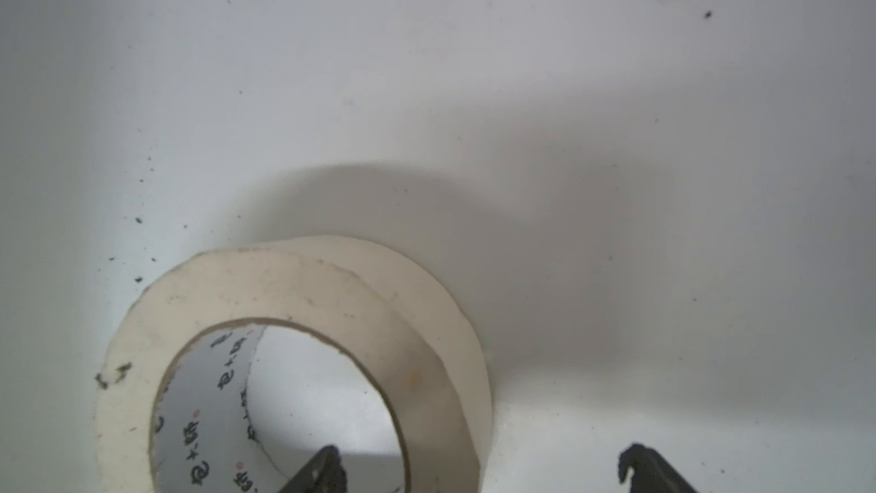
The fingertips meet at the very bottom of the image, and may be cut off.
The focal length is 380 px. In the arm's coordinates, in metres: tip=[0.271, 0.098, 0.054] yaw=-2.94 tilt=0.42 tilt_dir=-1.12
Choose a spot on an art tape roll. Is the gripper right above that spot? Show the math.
Art tape roll: pixel (189, 467)
Where the gripper would land: (496, 430)
Gap right in the picture ≈ -0.100 m
Gap up in the picture ≈ -0.014 m
Picture right, in the arm's axes = (cos(yaw), sin(yaw)) = (cos(-2.94), sin(-2.94)) = (-0.980, -0.200)
Picture up, in the arm's axes = (-sin(yaw), cos(yaw)) = (0.200, -0.980)
Move = gap right × picture right + gap up × picture up = -0.100 × (-0.980, -0.200) + (-0.014) × (0.200, -0.980) = (0.095, 0.034) m
Goal = tip + move = (0.271, 0.098) + (0.095, 0.034) = (0.366, 0.132) m
Distance to move = √(0.095² + 0.034²) = 0.101 m
Lined up (within 0.02 m)? 0.101 ≥ 0.02, so no
